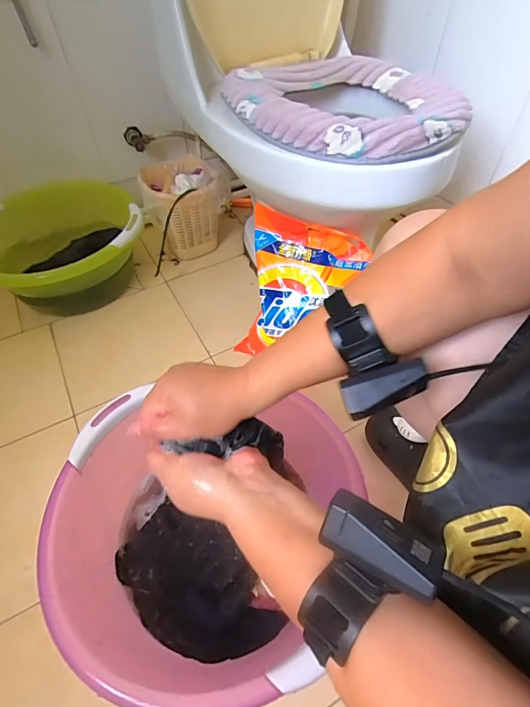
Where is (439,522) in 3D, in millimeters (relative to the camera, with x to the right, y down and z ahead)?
(117, 113, 255)

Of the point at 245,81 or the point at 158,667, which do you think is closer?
the point at 158,667

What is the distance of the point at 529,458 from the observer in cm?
20.7

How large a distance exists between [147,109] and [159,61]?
0.462 ft

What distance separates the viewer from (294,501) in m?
0.29

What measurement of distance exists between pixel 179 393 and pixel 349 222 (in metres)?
0.48

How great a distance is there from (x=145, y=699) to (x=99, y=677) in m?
0.05

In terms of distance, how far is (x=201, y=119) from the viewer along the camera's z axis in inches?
29.94

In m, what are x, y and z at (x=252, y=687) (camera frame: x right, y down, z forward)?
(-0.012, 0.316, 0.360)

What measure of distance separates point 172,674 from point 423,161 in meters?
0.71

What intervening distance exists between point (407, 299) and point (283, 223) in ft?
1.68

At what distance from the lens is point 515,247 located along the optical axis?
23.9 cm

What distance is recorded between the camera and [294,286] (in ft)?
2.51

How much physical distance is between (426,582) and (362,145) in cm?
54.2

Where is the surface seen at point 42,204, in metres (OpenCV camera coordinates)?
(-0.599, -0.401, 1.026)

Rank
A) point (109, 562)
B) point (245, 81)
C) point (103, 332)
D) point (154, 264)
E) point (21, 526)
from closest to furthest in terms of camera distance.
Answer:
point (109, 562)
point (21, 526)
point (245, 81)
point (103, 332)
point (154, 264)

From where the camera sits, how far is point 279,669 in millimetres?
367

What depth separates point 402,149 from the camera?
21.01 inches

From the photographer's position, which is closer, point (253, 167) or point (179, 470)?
point (179, 470)

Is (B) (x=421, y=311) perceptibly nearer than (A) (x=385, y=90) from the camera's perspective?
Yes

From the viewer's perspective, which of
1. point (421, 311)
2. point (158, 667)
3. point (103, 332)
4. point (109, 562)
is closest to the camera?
point (421, 311)

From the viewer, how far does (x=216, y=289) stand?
3.444ft

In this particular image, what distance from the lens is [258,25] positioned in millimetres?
919
